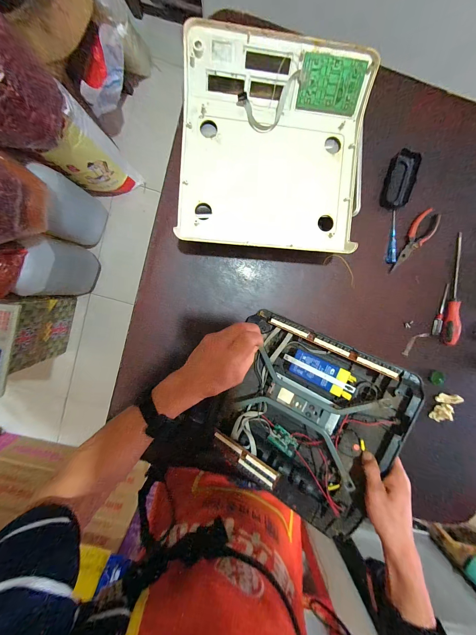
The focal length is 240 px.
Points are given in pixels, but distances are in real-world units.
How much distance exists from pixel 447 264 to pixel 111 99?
1570 mm

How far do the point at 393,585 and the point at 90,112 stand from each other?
1.576m

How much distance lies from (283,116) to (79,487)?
675mm

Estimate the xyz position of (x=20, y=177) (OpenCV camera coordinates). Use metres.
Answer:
(-0.661, -0.426, 0.720)

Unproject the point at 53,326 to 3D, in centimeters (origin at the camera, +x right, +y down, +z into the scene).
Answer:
(-84.3, 3.9, 108.2)

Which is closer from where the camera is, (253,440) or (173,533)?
(173,533)

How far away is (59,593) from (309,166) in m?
0.685

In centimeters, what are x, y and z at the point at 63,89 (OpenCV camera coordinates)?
(-56.9, -74.4, 77.2)

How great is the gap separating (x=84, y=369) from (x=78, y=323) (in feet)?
0.855

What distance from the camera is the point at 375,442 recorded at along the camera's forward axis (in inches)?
15.99

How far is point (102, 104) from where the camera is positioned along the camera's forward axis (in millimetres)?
1122

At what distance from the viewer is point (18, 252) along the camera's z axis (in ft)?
2.509

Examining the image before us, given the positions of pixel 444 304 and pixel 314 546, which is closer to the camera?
pixel 444 304

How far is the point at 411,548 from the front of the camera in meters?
0.324

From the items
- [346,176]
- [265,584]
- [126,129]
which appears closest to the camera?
[265,584]

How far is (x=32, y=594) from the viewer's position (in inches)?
8.12

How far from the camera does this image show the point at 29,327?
37.02 inches

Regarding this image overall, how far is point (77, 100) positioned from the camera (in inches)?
34.02

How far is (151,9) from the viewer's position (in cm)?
120.1

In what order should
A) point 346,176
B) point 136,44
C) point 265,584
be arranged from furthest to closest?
point 136,44
point 346,176
point 265,584

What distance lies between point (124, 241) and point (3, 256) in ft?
1.934

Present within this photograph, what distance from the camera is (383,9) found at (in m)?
0.922

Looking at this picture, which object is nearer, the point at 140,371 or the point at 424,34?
the point at 140,371
